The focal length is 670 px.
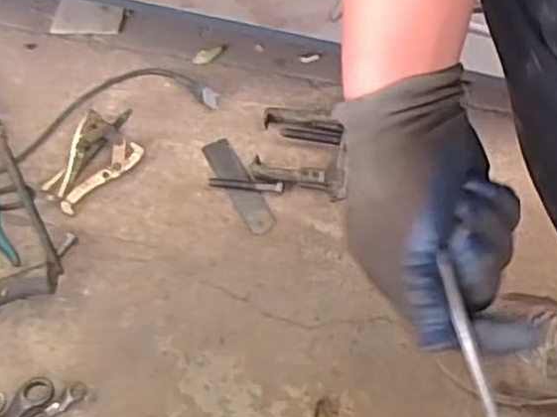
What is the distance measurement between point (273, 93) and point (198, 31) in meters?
0.152

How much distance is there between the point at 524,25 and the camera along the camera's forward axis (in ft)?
1.295

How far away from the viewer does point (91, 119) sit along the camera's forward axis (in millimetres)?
834

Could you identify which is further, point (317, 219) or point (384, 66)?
point (317, 219)

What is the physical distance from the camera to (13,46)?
994mm

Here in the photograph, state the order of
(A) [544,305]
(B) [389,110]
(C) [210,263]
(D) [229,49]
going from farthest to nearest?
1. (D) [229,49]
2. (C) [210,263]
3. (A) [544,305]
4. (B) [389,110]

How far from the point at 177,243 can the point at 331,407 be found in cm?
27.0

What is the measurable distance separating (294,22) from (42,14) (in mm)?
427

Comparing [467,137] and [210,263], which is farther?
[210,263]

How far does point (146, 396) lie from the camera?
28.79 inches

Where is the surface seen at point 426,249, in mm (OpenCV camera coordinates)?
(74, 21, 333)

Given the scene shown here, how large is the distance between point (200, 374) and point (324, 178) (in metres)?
0.274

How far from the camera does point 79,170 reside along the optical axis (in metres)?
0.862

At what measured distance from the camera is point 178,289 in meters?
0.790

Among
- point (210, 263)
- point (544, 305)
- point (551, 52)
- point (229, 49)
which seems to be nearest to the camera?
point (551, 52)

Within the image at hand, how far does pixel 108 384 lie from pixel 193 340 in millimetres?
104

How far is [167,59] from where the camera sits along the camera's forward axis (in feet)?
3.133

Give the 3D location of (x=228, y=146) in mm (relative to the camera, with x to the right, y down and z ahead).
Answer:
(-65, -82, 881)

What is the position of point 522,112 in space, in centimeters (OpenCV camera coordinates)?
(16.5, -6.5, 44.8)

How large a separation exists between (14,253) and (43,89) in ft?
0.822

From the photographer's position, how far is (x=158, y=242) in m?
0.818

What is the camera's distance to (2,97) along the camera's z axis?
0.935 metres

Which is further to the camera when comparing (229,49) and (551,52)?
(229,49)
